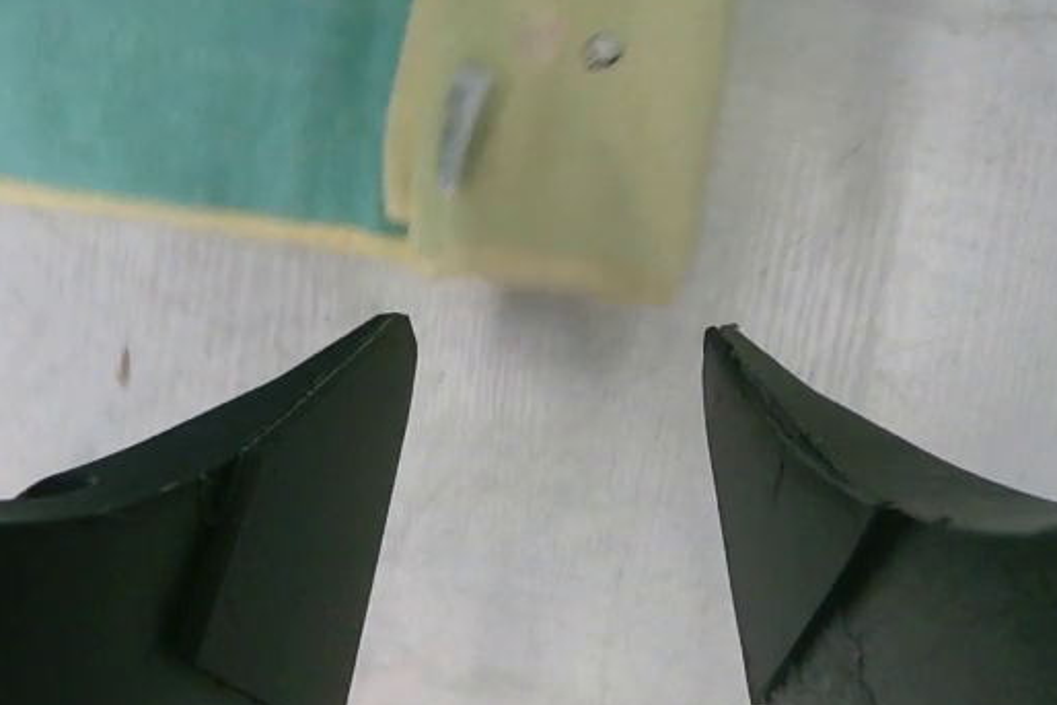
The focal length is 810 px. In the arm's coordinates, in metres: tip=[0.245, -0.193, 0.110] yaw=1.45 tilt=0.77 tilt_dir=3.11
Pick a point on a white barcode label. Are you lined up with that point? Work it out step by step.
White barcode label: at (469, 89)
Going straight down, the gripper lands at: (598, 266)
Offset right in the image ≈ -0.033 m
Offset up in the image ≈ 0.051 m
Image right, in the arm's axes = (cos(yaw), sin(yaw)) = (cos(1.45), sin(1.45)) = (0.121, 0.993)
Image up, in the arm's axes = (-sin(yaw), cos(yaw)) = (-0.993, 0.121)
Move = offset right × image right + offset up × image up = -0.033 × (0.121, 0.993) + 0.051 × (-0.993, 0.121) = (-0.055, -0.027) m
New position = tip + move = (0.245, -0.193) + (-0.055, -0.027) = (0.190, -0.220) m
Length of the move = √((-0.055)² + (-0.027)²) = 0.061 m
Lined up (within 0.02 m)? 0.061 ≥ 0.02, so no
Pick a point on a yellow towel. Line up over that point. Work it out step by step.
Yellow towel: at (578, 198)
Going straight down, the gripper lands at: (598, 266)
Offset right in the image ≈ -0.004 m
Offset up in the image ≈ 0.023 m
Image right, in the arm's axes = (cos(yaw), sin(yaw)) = (cos(1.45), sin(1.45)) = (0.121, 0.993)
Image up, in the arm's axes = (-sin(yaw), cos(yaw)) = (-0.993, 0.121)
Move = offset right × image right + offset up × image up = -0.004 × (0.121, 0.993) + 0.023 × (-0.993, 0.121) = (-0.023, -0.001) m
New position = tip + move = (0.245, -0.193) + (-0.023, -0.001) = (0.222, -0.194) m
Length of the move = √((-0.023)² + (-0.001)²) = 0.023 m
Lined up before the move (within 0.02 m)? 0.023 ≥ 0.02, so no
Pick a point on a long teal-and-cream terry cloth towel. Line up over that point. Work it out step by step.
Long teal-and-cream terry cloth towel: at (208, 13)
Going straight down, the gripper lands at: (598, 266)
Offset right in the image ≈ -0.116 m
Offset up in the image ≈ 0.076 m
Image right, in the arm's axes = (cos(yaw), sin(yaw)) = (cos(1.45), sin(1.45)) = (0.121, 0.993)
Image up, in the arm's axes = (-sin(yaw), cos(yaw)) = (-0.993, 0.121)
Move = offset right × image right + offset up × image up = -0.116 × (0.121, 0.993) + 0.076 × (-0.993, 0.121) = (-0.090, -0.106) m
New position = tip + move = (0.245, -0.193) + (-0.090, -0.106) = (0.155, -0.299) m
Length of the move = √((-0.090)² + (-0.106)²) = 0.139 m
Lined up before the move (within 0.02 m)? 0.139 ≥ 0.02, so no
